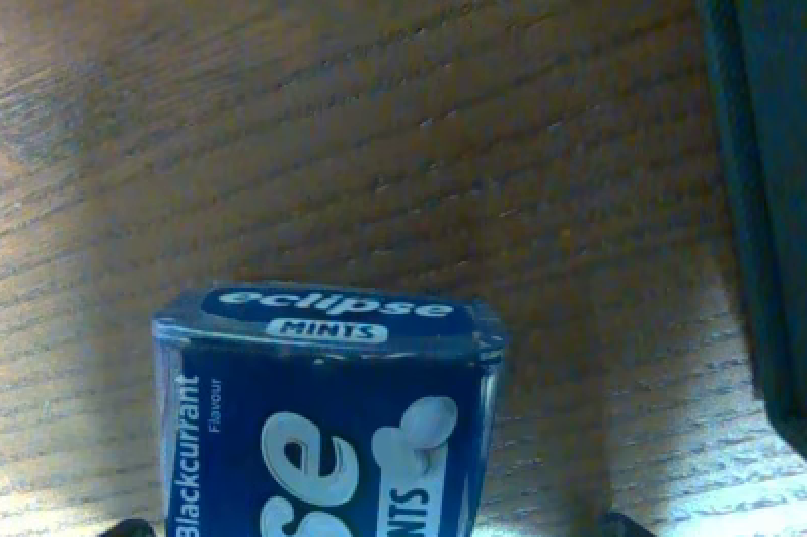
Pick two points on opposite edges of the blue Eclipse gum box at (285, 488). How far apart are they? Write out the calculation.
True span: about 3.5 cm
Endpoints: (165, 488), (481, 488)
Apparent span = 481 - 165 = 316 px
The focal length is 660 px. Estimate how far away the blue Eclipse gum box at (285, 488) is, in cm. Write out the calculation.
Distance = focal length * true span / apparent span = 660 * 3.5 / 316 = 7.3 cm
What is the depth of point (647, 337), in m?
0.087
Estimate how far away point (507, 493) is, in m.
0.096
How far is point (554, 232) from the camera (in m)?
0.085
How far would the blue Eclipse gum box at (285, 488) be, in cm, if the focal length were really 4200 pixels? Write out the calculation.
Distance = focal length * true span / apparent span = 4200 * 3.5 / 316 = 46.5 cm
